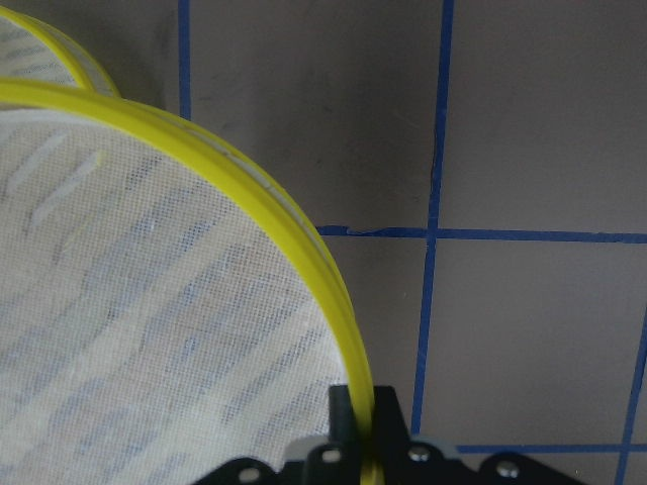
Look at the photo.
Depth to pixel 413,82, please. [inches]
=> 17.0
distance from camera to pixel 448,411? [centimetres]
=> 50.0
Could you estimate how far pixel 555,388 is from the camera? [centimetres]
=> 50.0
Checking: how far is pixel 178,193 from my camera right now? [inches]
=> 6.2
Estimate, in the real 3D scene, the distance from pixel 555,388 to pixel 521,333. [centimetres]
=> 7.7
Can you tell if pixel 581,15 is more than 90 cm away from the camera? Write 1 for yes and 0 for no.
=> 0
